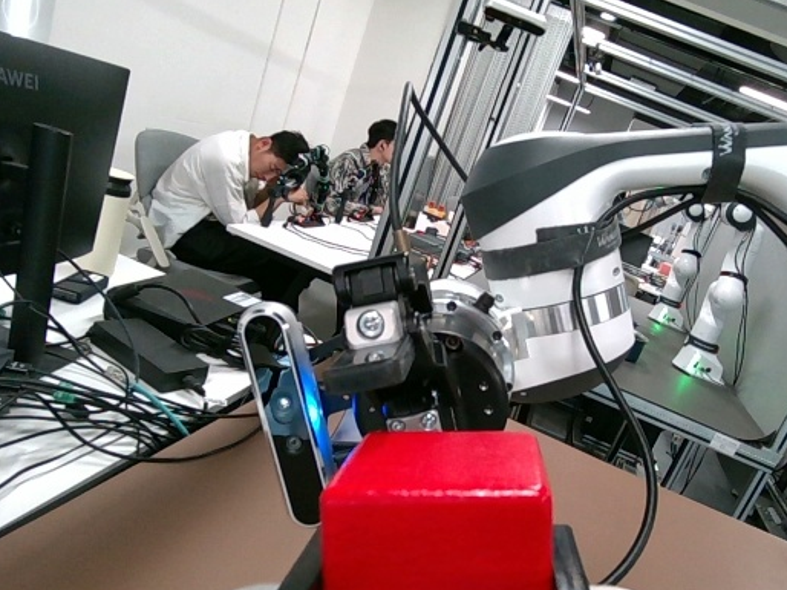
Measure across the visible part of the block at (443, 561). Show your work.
Physical size ≈ 4.7 cm
Opposite edges: (322, 561), (553, 561)
Size in pixels = 553 - 322 = 231 px
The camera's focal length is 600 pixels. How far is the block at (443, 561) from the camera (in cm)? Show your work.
Depth = focal length × physical size / size in pixels = 600 × 4.7 / 231 = 12.2 cm
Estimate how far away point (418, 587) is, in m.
0.120
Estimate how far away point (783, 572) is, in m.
1.088
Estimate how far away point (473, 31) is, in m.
1.161
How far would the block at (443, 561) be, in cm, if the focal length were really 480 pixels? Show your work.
Depth = focal length × physical size / size in pixels = 480 × 4.7 / 231 = 9.8 cm
